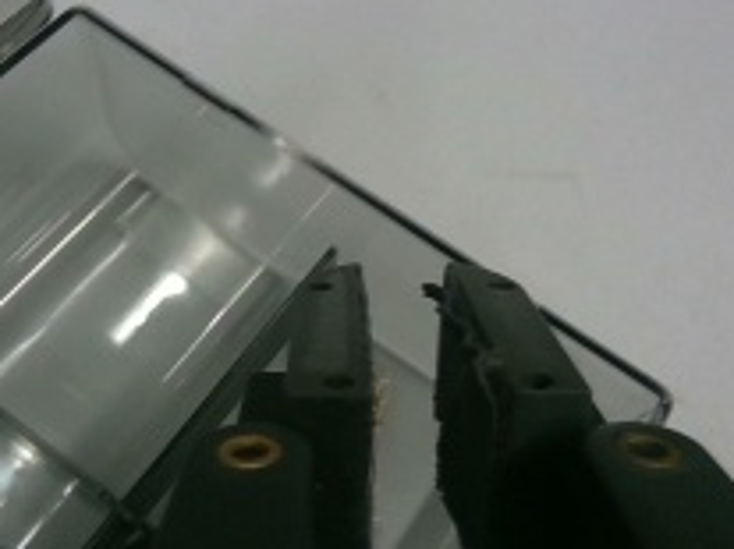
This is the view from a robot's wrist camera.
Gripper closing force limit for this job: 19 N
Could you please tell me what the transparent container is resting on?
A plain pale surface
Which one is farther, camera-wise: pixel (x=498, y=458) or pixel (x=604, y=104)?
pixel (x=604, y=104)
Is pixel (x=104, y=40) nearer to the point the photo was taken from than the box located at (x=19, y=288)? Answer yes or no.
Yes.
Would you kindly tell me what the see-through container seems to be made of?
It seems to be made of clear plastic.
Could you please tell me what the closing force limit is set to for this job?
19 N
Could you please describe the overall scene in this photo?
Two dark gripper fingers reach in from the bottom of the view, over a clear container with separate compartments. The container rests on a plain, pale surface, and light glints off its walls.
